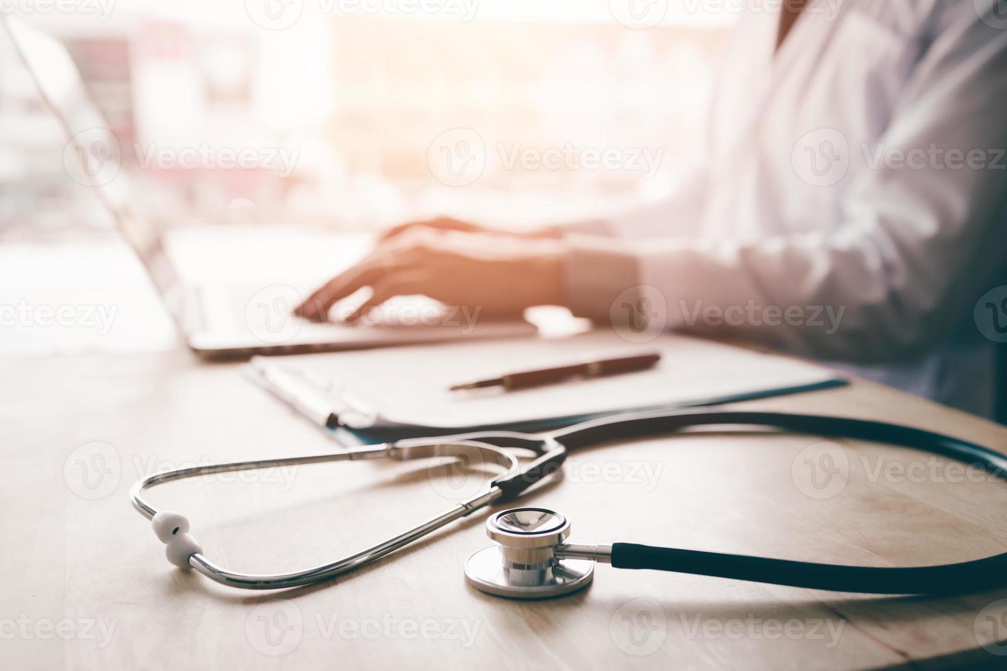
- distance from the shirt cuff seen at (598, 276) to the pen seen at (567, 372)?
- ~19.6 cm
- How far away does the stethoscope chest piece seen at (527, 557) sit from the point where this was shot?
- ~38.3 cm
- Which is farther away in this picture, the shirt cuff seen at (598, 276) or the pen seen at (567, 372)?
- the shirt cuff
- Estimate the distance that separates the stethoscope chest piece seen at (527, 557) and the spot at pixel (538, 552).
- ~0.5 cm
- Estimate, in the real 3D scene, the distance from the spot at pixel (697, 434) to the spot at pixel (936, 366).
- ~44.6 cm
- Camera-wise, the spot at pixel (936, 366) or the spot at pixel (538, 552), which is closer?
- the spot at pixel (538, 552)
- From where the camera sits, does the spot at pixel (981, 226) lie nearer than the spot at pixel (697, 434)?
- no
